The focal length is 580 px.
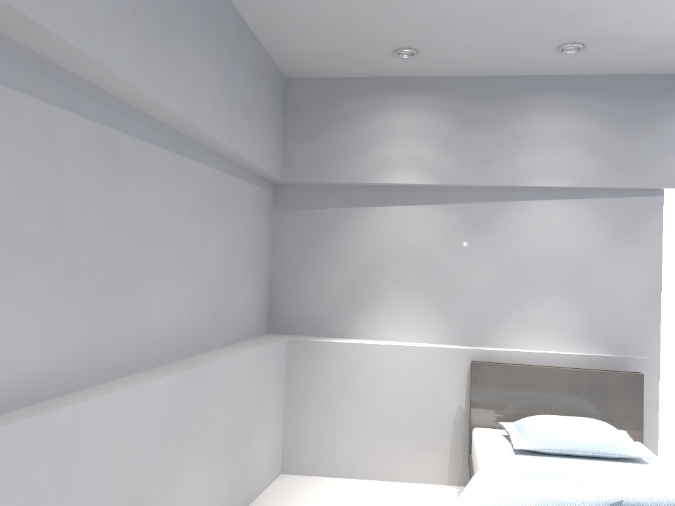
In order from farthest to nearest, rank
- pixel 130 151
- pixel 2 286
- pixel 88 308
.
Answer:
pixel 130 151 > pixel 88 308 > pixel 2 286

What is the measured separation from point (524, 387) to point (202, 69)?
8.79ft

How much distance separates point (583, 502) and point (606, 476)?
0.58 metres

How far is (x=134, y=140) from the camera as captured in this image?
93.8 inches

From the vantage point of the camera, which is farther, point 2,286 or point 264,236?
point 264,236

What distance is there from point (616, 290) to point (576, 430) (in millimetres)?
1092

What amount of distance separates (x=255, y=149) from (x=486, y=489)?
225 cm

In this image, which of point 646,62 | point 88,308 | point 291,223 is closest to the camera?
point 88,308

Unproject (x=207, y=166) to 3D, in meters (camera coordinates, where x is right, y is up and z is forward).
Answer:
(-0.69, 0.46, 3.11)

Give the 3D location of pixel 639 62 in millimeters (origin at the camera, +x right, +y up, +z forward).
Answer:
(1881, 1186, 3645)

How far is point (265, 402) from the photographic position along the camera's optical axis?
3577mm

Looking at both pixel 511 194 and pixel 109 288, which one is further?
pixel 511 194

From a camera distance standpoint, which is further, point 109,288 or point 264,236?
point 264,236

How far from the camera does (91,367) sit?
2.15m

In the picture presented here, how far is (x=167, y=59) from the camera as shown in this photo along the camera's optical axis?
2.35 metres

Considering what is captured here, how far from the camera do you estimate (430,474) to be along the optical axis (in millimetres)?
3847

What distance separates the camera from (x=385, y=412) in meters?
3.88

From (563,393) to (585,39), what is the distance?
6.95ft

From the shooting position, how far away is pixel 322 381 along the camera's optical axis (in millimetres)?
3921

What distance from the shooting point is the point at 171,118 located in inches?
100.0

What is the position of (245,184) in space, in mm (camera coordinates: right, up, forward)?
(-581, 431, 3694)

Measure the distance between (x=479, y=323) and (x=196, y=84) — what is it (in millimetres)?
2440

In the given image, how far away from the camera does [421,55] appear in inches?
145
